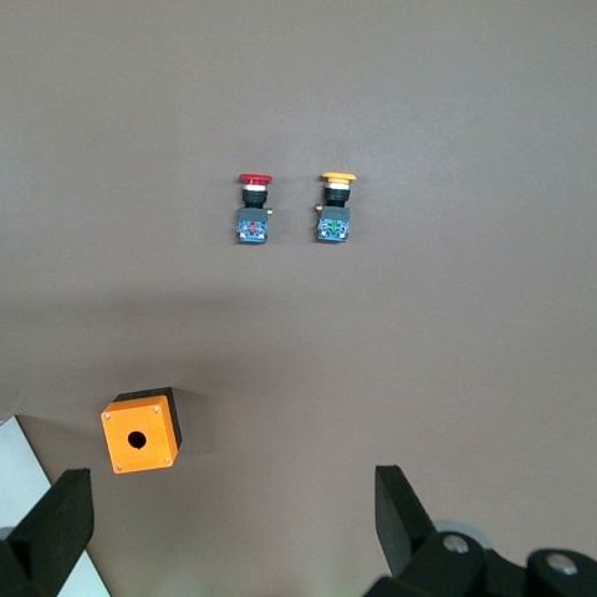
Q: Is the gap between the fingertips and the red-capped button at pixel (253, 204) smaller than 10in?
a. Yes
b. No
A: b. No
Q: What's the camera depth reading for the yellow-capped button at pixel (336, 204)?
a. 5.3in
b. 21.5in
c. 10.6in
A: b. 21.5in
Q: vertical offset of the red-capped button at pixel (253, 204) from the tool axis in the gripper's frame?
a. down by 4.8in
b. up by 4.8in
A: b. up by 4.8in
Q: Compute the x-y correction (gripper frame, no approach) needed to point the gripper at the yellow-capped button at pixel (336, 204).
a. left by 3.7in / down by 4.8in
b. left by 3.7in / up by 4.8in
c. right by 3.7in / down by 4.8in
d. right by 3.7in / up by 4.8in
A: d. right by 3.7in / up by 4.8in
